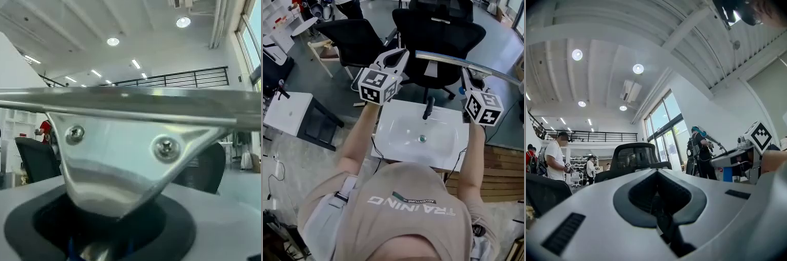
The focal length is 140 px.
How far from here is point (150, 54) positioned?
574.8cm

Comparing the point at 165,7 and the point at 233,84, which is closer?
the point at 165,7

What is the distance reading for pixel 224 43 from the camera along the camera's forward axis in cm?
459.4

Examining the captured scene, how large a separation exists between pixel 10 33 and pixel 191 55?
26.442 feet

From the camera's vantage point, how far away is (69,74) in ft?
21.466

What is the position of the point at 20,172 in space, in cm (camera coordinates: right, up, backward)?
(-88.5, -39.6, -99.3)

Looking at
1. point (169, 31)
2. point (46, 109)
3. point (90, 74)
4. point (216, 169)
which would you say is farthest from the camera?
point (90, 74)

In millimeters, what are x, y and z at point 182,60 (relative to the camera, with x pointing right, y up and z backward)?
(2252, 2798, -5484)

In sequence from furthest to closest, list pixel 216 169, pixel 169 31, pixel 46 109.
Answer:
pixel 169 31 → pixel 216 169 → pixel 46 109

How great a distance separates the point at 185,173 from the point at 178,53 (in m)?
6.289

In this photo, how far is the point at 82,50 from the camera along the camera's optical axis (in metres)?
6.332

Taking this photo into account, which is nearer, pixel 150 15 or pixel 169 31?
pixel 150 15

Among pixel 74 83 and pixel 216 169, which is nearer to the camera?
pixel 216 169

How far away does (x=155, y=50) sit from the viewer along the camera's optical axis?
18.394 feet

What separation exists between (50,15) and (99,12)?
202.8cm

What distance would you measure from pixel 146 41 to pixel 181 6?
2141 millimetres

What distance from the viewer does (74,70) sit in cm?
648.1

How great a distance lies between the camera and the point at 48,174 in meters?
0.723

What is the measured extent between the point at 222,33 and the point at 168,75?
106.55 inches

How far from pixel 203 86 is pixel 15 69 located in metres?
6.607

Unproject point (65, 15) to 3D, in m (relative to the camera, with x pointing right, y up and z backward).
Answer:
(-2.475, 4.507, -4.149)

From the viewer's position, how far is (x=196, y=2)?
3475 mm

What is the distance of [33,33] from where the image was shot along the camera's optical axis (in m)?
4.564
